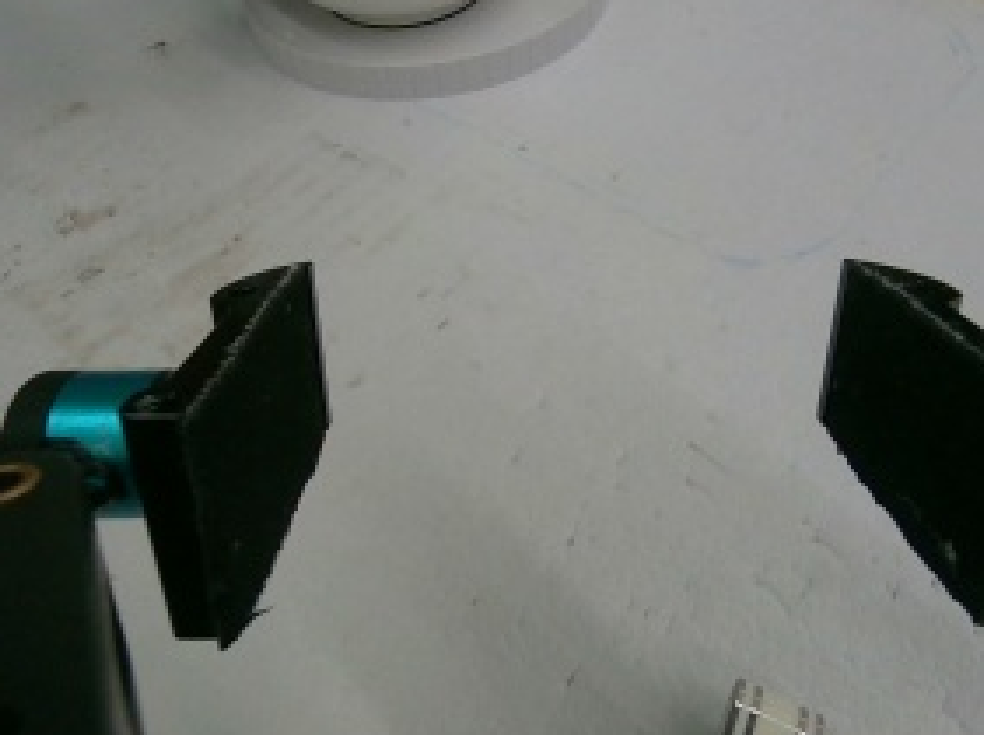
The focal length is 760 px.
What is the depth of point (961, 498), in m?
0.083
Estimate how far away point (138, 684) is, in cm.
17.8
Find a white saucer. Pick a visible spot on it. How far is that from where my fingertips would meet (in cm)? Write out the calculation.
Where the fingertips would meet: pixel (574, 397), depth ≈ 11.2 cm
White saucer: pixel (544, 22), depth ≈ 31.7 cm
Ahead = object depth - fingertip depth = 31.7 - 11.2 = 20.5 cm
Right of the fingertips ≈ 0.4 cm
Down from the fingertips ≈ -14.4 cm
Distance = sqrt(ahead^2 + right^2 + down^2) = sqrt(20.5^2 + 0.4^2 + (-14.4)^2) = 25.1 cm
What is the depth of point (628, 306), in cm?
23.8
